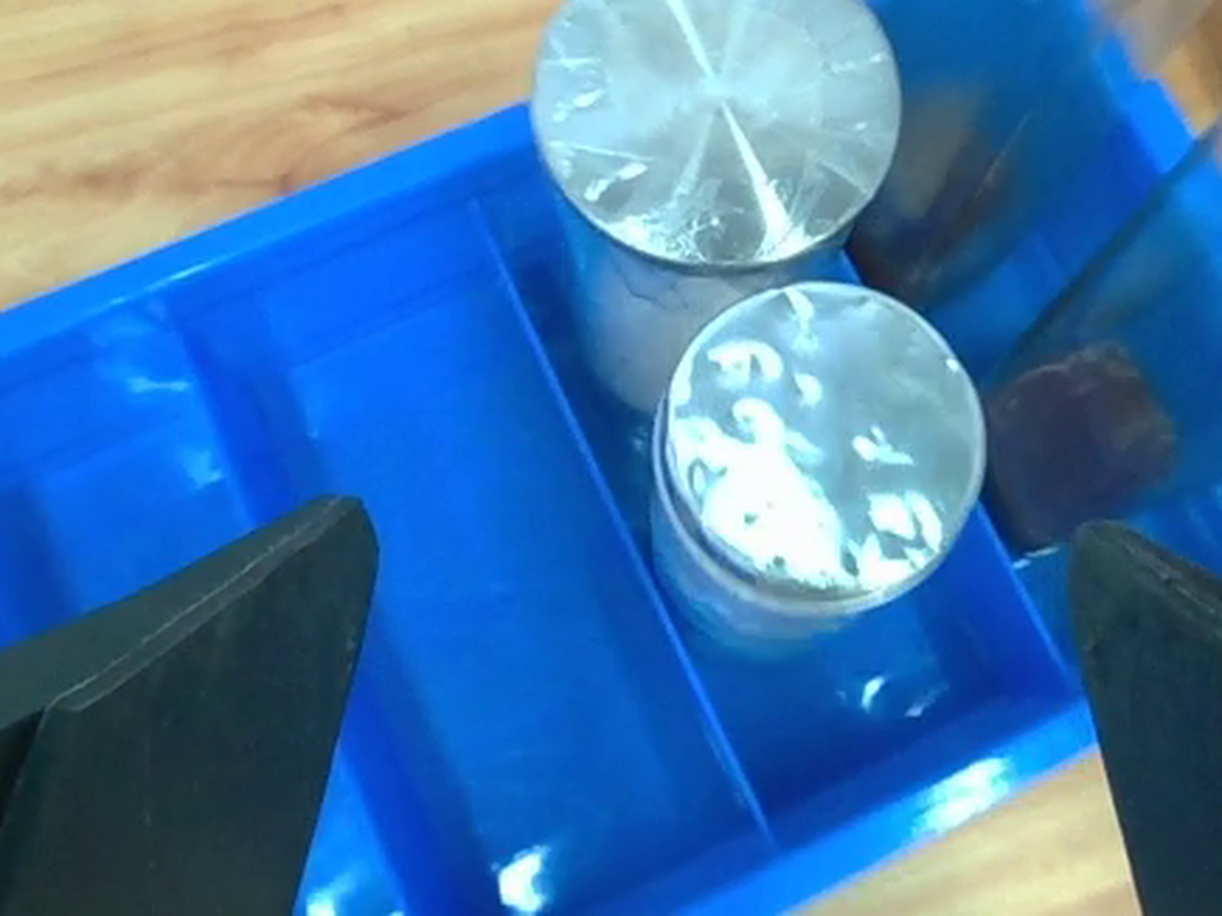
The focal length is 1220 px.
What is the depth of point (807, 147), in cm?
22.2
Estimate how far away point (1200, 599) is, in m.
0.112
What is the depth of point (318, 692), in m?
0.132
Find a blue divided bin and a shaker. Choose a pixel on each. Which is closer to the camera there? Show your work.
Blue divided bin: at (613, 785), depth ~ 34.1 cm
Shaker: at (712, 108), depth ~ 22.2 cm
Depths: 22.2 < 34.1
Answer: shaker
